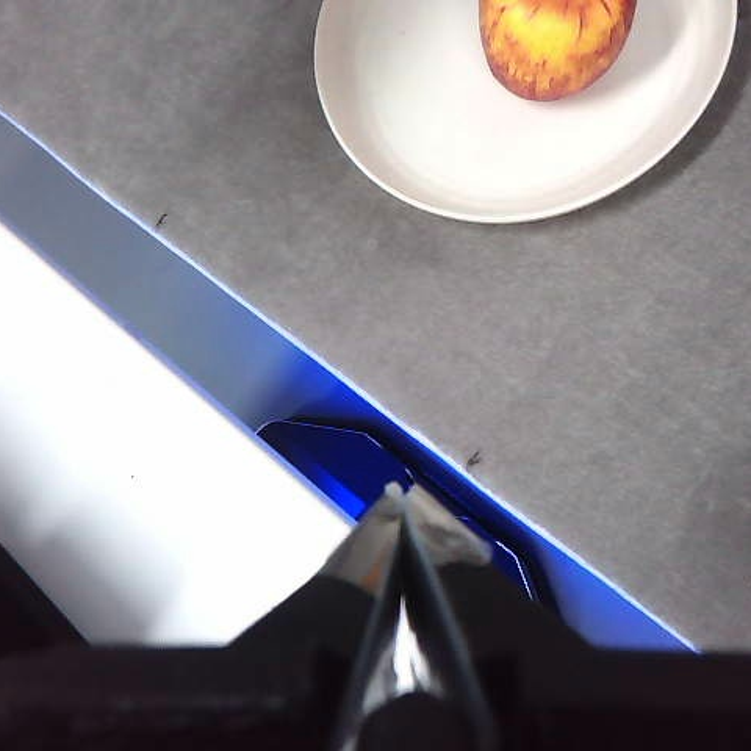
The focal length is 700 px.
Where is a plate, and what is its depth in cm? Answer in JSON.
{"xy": [440, 127], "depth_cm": 36.1}
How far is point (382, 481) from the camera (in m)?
0.967
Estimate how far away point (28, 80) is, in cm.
43.2
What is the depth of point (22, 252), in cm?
40.9
